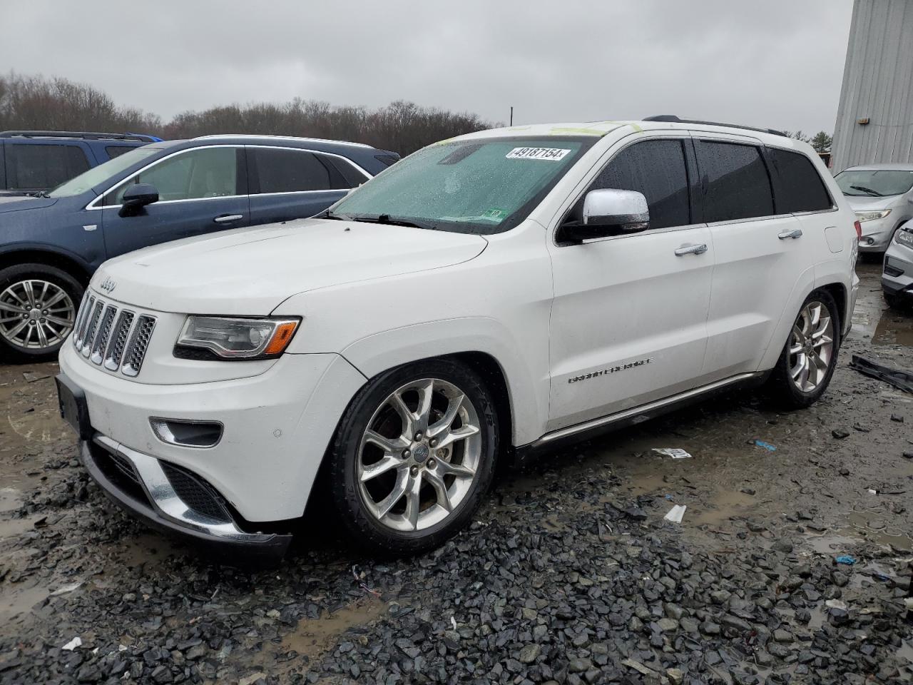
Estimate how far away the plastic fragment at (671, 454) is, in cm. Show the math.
Opposite edges: (655, 453), (690, 454)
Physical size ≈ 19.6 cm
Apparent size = √((690 − 655)² + (454 − 453)²) = 35 px
Focal length ≈ 730 px
Depth = focal length × physical size / apparent size = 730 × 19.6 / 35 = 408.8 cm
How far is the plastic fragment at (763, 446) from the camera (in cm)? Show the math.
Opposite edges: (752, 441), (775, 449)
Physical size ≈ 14.3 cm
Apparent size = √((775 − 752)² + (449 − 441)²) = 24 px
Depth = focal length × physical size / apparent size = 730 × 14.3 / 24 = 435.0 cm
